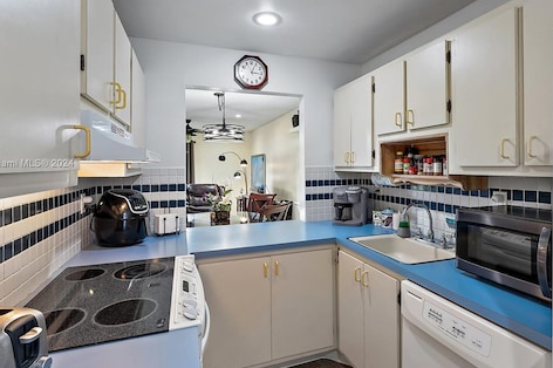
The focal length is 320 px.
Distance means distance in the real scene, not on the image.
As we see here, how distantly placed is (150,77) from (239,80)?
2.14 feet

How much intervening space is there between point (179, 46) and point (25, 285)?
6.01 feet

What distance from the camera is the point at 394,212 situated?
2397 millimetres

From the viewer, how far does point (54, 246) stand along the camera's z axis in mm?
1613

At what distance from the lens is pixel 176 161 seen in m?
2.47

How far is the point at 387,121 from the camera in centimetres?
206

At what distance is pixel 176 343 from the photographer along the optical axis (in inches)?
38.0

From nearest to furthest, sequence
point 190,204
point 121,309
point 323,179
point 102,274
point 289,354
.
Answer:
point 121,309
point 102,274
point 289,354
point 323,179
point 190,204

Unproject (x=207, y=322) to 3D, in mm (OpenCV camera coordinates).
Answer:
(-273, 563, 1377)

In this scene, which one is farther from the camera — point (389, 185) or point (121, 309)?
point (389, 185)

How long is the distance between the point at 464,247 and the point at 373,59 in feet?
6.17

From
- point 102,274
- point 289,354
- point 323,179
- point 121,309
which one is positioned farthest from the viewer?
point 323,179

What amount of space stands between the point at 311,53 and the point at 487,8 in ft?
4.29

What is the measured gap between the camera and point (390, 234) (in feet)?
7.28

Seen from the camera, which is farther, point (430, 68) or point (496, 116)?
point (430, 68)

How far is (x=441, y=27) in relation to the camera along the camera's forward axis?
195cm

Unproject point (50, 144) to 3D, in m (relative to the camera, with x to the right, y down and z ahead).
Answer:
(-0.52, -0.09, 0.78)

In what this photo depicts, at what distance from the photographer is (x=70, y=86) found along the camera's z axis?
2.94ft

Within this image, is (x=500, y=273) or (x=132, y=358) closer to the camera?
(x=132, y=358)

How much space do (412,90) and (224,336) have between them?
1.88 metres

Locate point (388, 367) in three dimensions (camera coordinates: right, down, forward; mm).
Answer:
(591, 950, 1699)

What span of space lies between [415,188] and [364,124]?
0.58 m

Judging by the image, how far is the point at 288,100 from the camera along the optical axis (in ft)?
15.0
